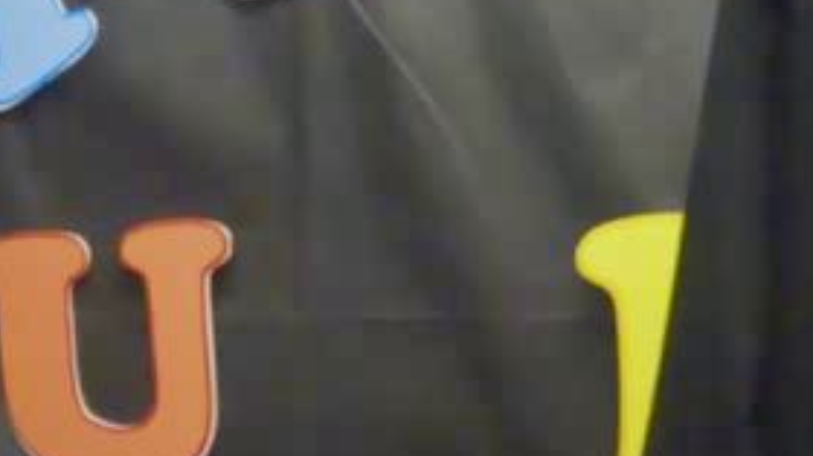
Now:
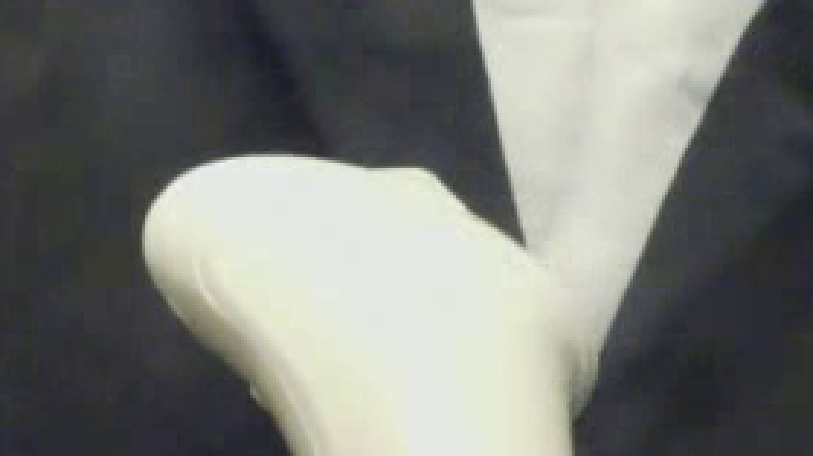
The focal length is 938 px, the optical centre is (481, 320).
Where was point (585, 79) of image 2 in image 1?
out of view
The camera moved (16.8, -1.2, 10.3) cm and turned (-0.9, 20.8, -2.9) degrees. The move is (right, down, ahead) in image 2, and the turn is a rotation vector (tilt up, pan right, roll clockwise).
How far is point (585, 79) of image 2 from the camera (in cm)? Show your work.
In image 1: out of view, so can't triangulate
Estimated depth ≈ 25.6 cm
